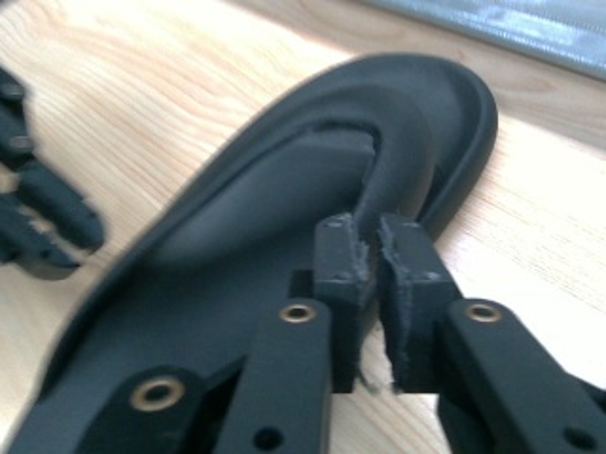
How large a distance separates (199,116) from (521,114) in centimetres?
18.3

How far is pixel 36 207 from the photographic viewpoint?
0.165 m

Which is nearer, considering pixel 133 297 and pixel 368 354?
pixel 368 354

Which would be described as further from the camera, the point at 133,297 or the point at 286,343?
the point at 133,297

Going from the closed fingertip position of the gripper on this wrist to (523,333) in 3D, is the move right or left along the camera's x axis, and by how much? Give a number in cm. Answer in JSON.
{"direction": "right", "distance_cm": 1.8}

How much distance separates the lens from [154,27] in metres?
0.323

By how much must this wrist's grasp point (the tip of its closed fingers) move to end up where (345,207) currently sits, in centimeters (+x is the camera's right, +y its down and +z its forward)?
(0.1, -1.5, 6.3)

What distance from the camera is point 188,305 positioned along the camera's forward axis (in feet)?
0.583

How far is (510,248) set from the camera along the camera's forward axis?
16.5 centimetres

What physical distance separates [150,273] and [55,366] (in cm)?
5.3

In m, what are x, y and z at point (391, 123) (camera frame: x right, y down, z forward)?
(0.038, -0.045, 0.176)

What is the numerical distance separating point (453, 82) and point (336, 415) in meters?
0.162

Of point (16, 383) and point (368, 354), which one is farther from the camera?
point (16, 383)

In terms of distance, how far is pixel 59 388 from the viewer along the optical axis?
0.176 m

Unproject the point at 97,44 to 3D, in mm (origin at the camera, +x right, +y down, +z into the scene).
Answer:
(-160, -143, 333)

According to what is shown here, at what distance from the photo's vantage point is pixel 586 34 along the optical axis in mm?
200

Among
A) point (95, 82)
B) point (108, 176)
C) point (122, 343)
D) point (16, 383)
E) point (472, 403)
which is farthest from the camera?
point (95, 82)

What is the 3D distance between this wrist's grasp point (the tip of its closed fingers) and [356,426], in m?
0.078

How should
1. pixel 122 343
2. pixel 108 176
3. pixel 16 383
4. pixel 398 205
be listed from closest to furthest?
pixel 398 205, pixel 122 343, pixel 16 383, pixel 108 176

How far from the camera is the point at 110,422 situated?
0.054 m

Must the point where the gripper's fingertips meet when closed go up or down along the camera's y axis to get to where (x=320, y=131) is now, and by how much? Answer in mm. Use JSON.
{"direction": "up", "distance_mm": 51}

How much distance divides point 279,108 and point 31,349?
170mm

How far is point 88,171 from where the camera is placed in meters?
0.261

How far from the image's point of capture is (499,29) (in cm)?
21.8

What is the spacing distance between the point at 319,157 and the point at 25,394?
0.173 m

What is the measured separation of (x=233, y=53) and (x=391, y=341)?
25.0cm

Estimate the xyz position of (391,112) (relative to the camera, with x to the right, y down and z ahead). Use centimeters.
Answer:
(3.9, -5.1, 18.0)
